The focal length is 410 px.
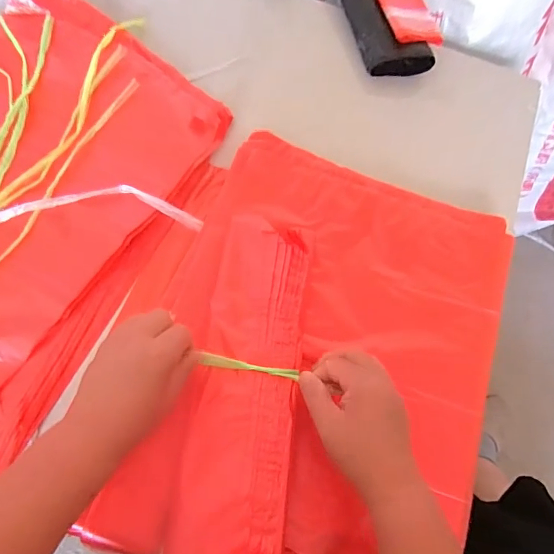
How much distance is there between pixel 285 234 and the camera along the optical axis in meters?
0.46

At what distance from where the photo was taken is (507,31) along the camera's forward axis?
0.70m

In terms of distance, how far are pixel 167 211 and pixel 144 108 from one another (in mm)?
136

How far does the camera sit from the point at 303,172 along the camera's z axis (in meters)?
0.53

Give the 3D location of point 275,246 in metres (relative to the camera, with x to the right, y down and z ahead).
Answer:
(-0.005, -0.030, 0.454)

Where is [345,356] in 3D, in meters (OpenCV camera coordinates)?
(0.062, 0.079, 0.390)

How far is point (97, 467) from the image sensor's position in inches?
11.28

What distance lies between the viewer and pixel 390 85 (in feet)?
2.14

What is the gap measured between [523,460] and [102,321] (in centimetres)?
91.5

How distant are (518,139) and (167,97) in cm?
49.6

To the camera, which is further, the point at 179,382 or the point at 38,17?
the point at 38,17

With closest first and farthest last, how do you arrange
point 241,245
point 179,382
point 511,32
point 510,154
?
point 179,382, point 241,245, point 510,154, point 511,32

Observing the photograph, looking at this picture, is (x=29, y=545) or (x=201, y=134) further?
(x=201, y=134)

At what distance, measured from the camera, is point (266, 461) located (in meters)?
0.38

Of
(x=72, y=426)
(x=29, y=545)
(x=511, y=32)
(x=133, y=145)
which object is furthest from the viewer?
(x=511, y=32)

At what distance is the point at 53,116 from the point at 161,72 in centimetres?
14.5

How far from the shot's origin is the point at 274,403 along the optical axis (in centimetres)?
40.3

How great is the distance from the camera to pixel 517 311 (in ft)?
3.36

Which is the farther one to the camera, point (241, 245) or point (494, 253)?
point (494, 253)

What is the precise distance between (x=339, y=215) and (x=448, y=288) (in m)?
0.16

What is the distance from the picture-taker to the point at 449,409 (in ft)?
1.49

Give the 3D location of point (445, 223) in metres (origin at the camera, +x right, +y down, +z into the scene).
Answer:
(0.210, -0.064, 0.550)

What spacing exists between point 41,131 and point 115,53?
0.434ft
